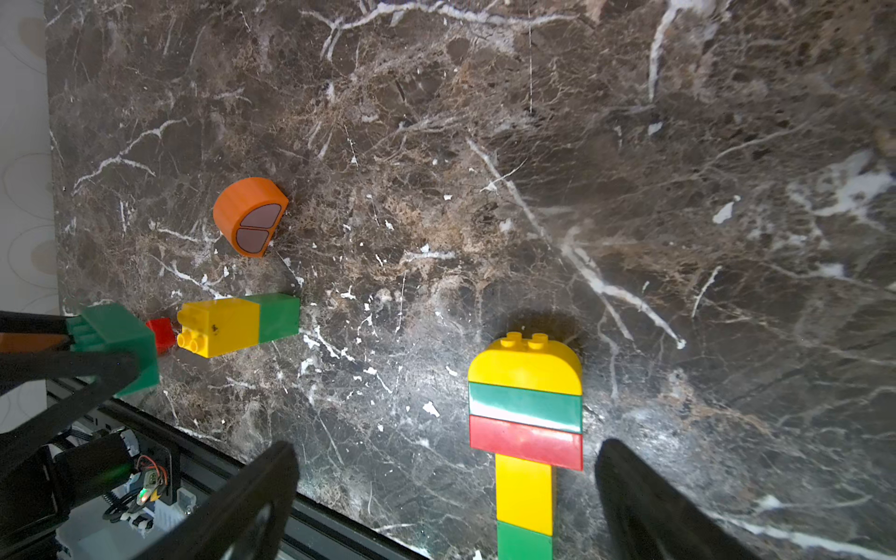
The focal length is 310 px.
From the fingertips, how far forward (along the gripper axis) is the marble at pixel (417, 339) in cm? 13.2cm ahead.
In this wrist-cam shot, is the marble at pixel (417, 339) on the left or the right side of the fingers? Left!
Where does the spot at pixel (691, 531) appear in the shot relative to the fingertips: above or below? In the shot, the spot at pixel (691, 531) is below the fingertips.
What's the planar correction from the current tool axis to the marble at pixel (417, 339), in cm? It's 2.4cm to the left and 5.8cm down.
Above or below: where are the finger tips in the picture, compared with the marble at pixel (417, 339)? The finger tips appear below the marble at pixel (417, 339) in the picture.
